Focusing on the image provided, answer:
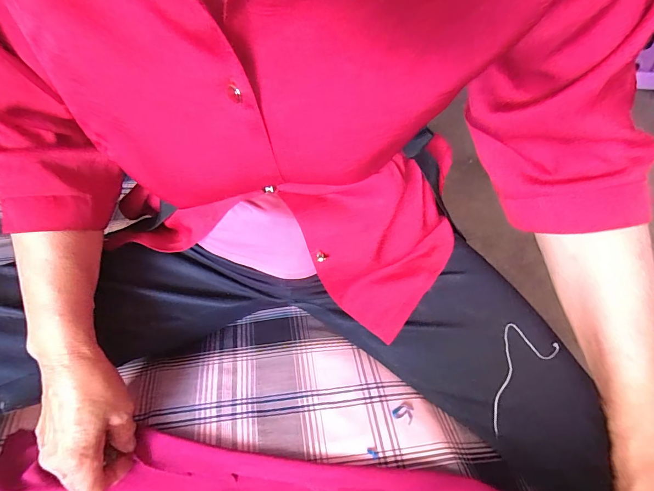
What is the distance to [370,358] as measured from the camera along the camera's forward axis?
0.419m

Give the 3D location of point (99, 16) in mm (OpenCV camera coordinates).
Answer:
(-120, -121, 185)

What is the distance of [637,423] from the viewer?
9.65 inches

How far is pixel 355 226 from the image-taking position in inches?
12.67

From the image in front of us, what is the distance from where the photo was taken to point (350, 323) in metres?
0.402

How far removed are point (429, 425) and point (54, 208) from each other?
0.411 metres

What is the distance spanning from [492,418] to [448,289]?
131mm

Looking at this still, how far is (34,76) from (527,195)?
38.4 centimetres

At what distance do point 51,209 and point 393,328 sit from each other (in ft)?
1.108

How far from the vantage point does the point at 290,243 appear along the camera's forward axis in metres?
0.320

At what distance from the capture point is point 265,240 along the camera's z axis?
0.331 meters

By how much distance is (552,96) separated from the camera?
0.762ft

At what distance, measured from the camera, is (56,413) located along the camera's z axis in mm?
290

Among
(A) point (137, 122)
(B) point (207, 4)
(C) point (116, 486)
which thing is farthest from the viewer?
(C) point (116, 486)

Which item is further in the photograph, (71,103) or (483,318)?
(483,318)

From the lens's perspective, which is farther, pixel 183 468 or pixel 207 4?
pixel 183 468

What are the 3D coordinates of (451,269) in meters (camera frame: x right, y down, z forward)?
(0.139, 0.028, 0.391)

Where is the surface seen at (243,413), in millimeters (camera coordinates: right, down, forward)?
(-90, 182, 379)

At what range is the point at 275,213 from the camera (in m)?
0.310

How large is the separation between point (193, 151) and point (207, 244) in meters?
0.154

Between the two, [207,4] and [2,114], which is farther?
[2,114]

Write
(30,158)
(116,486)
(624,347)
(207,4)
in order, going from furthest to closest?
(116,486), (30,158), (624,347), (207,4)

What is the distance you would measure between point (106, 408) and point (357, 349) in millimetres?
260
